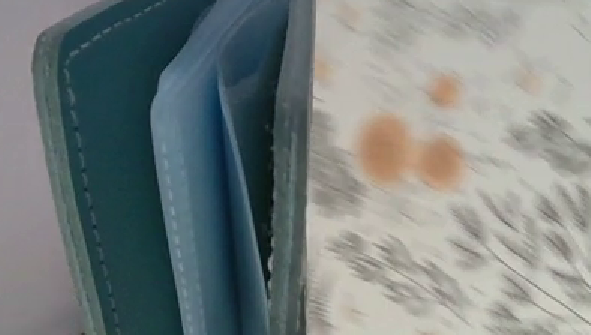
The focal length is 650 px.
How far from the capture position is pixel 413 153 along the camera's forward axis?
0.36 meters

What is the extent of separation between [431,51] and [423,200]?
0.266 feet

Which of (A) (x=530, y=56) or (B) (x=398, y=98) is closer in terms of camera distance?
(A) (x=530, y=56)

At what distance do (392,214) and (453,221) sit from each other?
43 mm

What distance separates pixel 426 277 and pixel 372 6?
161 mm

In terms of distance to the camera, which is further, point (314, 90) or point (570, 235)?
point (314, 90)

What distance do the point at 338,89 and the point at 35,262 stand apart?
445 mm

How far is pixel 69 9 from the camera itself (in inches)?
24.68

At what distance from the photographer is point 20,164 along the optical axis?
2.119 ft

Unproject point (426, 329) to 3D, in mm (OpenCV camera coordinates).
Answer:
(72, 89, 354)

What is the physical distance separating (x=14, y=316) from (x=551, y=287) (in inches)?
23.35

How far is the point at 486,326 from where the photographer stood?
325 mm

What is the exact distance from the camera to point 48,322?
28.52 inches

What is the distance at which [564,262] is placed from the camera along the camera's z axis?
0.964 feet

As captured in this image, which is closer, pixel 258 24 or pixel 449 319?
pixel 258 24

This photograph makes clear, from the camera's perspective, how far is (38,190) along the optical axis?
66.5 cm

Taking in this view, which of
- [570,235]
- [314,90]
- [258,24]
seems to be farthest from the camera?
[314,90]

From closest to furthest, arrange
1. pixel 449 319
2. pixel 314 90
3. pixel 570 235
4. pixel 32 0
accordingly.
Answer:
pixel 570 235, pixel 449 319, pixel 314 90, pixel 32 0

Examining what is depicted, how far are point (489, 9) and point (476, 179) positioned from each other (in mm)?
85

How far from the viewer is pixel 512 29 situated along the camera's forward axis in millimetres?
314

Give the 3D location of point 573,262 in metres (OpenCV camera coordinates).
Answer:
(0.125, 0.042, 0.290)

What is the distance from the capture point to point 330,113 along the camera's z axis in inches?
16.31

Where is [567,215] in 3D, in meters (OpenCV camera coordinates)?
(0.123, 0.022, 0.293)
